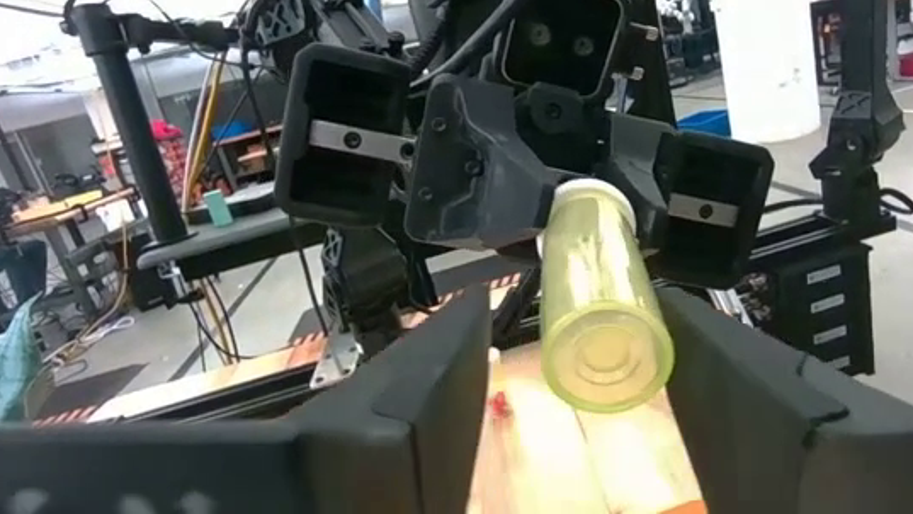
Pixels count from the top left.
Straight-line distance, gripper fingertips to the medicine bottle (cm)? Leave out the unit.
2.1
